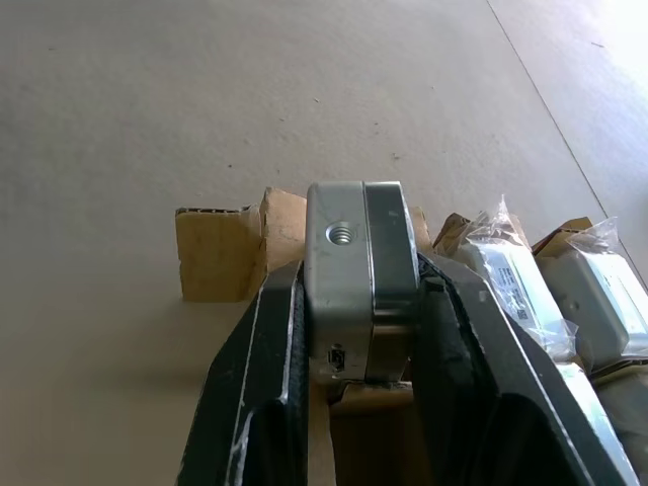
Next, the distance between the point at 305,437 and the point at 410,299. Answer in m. Approximately 0.031 meters.
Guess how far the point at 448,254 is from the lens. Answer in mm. Approximately 128 millimeters.
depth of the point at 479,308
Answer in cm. Approximately 6.7 centimeters.
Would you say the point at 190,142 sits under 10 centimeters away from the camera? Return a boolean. False
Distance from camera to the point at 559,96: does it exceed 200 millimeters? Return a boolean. True
